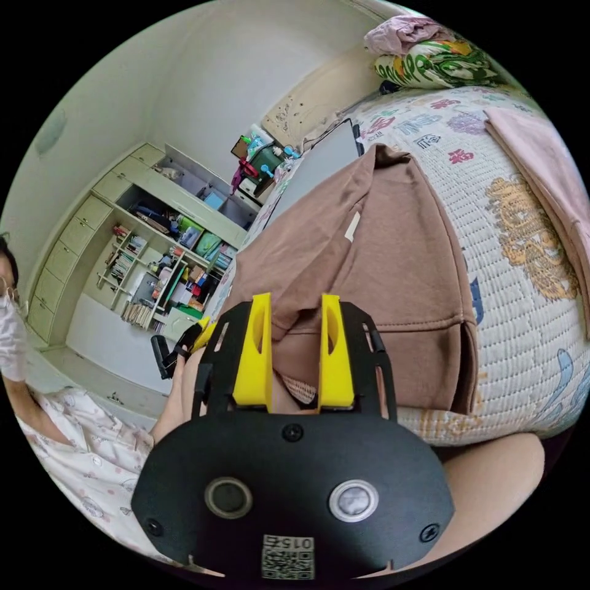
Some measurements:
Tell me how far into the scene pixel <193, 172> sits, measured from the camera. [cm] 344
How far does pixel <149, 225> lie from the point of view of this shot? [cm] 289
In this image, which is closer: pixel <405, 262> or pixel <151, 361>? pixel <405, 262>
